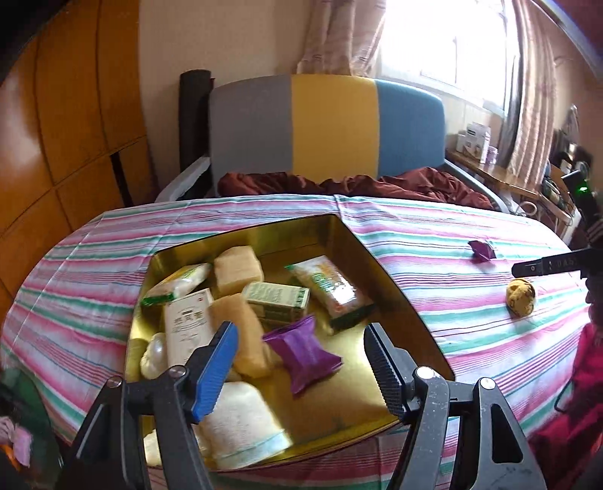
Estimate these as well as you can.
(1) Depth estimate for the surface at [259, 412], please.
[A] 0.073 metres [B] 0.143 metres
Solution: B
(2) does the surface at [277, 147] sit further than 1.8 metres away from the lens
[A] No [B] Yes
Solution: A
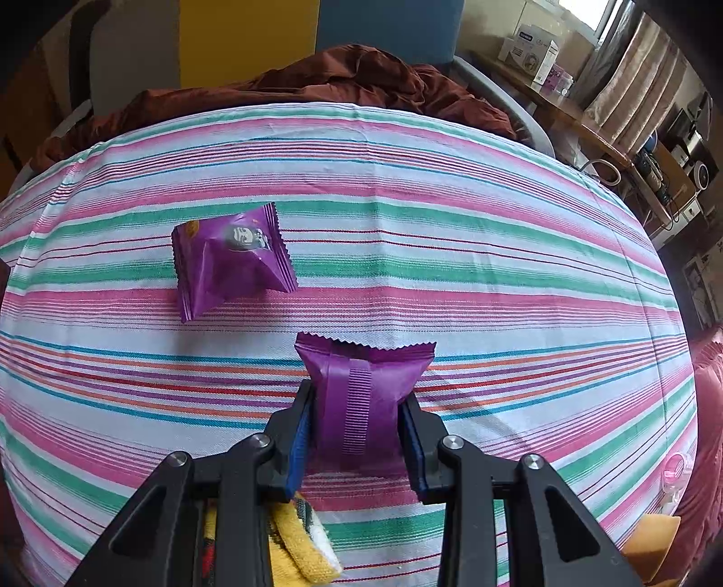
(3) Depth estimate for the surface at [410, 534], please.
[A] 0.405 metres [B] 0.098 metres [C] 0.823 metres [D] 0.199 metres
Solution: B
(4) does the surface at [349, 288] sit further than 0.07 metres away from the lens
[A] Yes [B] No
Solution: A
